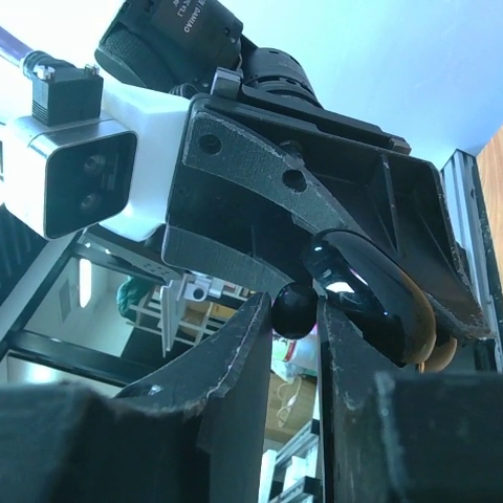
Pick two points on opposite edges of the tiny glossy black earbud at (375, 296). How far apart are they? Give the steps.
True size ≈ 5.0 cm
Opposite edges: (316, 233), (430, 354)
Apparent size = √((430 − 316)² + (354 − 233)²) = 166 px
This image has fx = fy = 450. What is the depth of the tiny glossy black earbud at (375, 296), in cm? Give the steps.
Depth = focal length × true size / apparent size = 450 × 5.0 / 166 = 13.6 cm
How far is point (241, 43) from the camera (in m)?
0.250
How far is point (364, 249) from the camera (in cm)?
13.7
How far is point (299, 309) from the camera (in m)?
0.140
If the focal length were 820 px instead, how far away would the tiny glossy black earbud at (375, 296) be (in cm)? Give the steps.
Depth = focal length × true size / apparent size = 820 × 5.0 / 166 = 24.7 cm
